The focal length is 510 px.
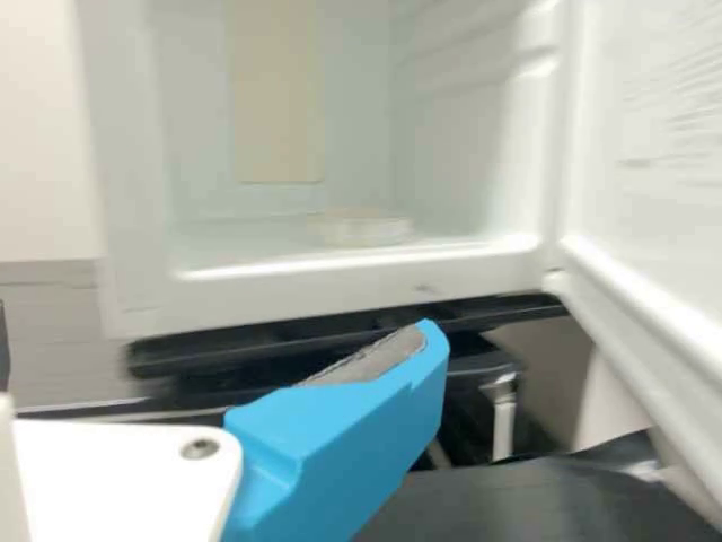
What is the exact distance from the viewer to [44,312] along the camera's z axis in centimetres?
49.1

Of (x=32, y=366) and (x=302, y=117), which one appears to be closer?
(x=32, y=366)

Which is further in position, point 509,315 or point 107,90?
point 509,315

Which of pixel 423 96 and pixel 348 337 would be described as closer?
pixel 348 337

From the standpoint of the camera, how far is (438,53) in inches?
19.13

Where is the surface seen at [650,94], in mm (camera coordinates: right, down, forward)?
(157, -95, 277)

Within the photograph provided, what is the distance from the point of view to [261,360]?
311 millimetres

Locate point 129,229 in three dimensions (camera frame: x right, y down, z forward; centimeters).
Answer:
(-12.4, -2.2, 27.4)

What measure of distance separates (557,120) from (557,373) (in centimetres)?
19.6

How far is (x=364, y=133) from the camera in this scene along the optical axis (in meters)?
0.58

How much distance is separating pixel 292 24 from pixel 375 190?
7.74 inches

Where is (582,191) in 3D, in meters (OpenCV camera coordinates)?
(0.156, -0.055, 0.359)

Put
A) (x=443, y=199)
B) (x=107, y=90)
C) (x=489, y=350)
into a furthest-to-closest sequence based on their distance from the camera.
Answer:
(x=443, y=199) → (x=489, y=350) → (x=107, y=90)

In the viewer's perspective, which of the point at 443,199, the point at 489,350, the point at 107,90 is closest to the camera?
the point at 107,90

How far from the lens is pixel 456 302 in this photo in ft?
1.21

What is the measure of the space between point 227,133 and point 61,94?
0.49 metres

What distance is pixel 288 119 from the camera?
0.56 meters

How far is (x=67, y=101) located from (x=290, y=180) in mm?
533

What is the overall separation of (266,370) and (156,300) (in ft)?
0.26

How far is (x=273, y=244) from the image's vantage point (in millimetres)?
385

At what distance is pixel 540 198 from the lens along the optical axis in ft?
1.23

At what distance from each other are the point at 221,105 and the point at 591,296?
0.41 metres

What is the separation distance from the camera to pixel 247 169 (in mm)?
560
